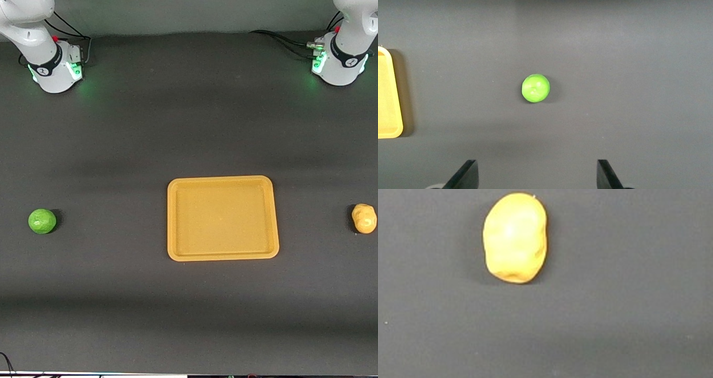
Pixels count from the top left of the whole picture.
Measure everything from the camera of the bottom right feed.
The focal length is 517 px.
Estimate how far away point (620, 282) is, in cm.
57.4
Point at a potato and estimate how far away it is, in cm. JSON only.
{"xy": [516, 238], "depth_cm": 52.6}
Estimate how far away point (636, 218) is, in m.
0.56
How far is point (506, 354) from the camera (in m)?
0.60
